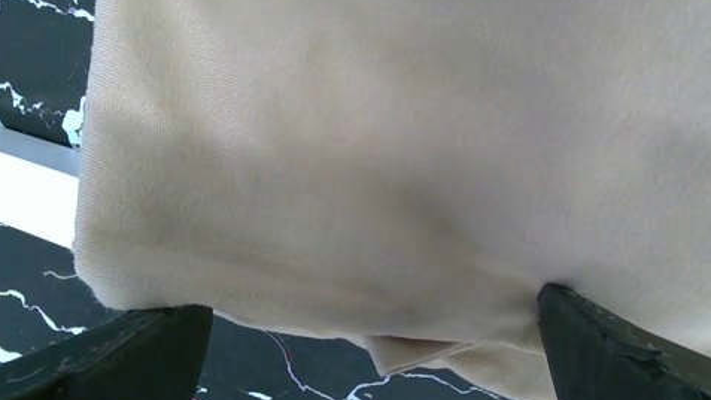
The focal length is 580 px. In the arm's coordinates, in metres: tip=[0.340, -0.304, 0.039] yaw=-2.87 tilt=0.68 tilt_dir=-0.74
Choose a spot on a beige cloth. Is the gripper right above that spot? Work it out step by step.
Beige cloth: pixel (401, 94)
Going straight down, the gripper lands at: (376, 296)
Offset right in the image: about 0.005 m
Offset up in the image: about 0.051 m
Image right, in the arm's axes = (cos(yaw), sin(yaw)) = (cos(-2.87), sin(-2.87)) = (-0.963, -0.268)
Image up, in the arm's axes = (-sin(yaw), cos(yaw)) = (0.268, -0.963)
Move = offset right * image right + offset up * image up = 0.005 * (-0.963, -0.268) + 0.051 * (0.268, -0.963) = (0.009, -0.050) m
Target = tip + move = (0.340, -0.304) + (0.009, -0.050) = (0.349, -0.354) m
Length of the move = sqrt(0.009^2 + (-0.050)^2) = 0.051 m
Lined up (within 0.02 m)? 0.051 >= 0.02, so no
